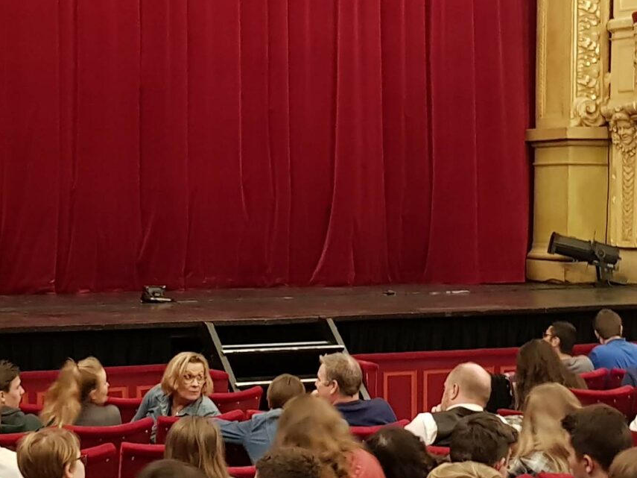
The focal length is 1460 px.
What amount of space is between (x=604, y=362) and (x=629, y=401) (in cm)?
124

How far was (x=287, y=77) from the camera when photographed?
45.7ft

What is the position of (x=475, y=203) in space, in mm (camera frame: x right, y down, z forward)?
(1570, -349, 14629)

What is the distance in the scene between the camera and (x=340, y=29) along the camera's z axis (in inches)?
554

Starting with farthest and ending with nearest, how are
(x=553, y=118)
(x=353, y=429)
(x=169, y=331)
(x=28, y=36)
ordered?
(x=553, y=118) → (x=28, y=36) → (x=169, y=331) → (x=353, y=429)

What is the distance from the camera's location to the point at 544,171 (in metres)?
15.1

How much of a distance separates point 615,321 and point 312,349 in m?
2.20

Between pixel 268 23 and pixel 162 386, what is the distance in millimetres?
8004

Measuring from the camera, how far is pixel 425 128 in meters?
14.5

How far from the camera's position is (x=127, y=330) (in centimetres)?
940

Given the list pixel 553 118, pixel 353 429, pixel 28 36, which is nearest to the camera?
pixel 353 429

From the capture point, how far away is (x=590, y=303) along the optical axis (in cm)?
1107

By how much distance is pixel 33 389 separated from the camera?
913 centimetres

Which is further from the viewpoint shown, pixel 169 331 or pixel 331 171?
pixel 331 171

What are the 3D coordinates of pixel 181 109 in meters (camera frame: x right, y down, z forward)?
(-1.25, -1.18, 13.40)

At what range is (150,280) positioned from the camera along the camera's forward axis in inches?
524

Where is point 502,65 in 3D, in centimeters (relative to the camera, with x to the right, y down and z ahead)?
(187, -176, 1488)

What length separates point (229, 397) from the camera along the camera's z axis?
7.01m

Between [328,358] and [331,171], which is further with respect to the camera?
[331,171]

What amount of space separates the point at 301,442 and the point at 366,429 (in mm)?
1439

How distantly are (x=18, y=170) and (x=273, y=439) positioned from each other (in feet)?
26.3

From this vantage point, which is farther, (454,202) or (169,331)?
(454,202)

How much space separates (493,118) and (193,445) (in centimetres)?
1101
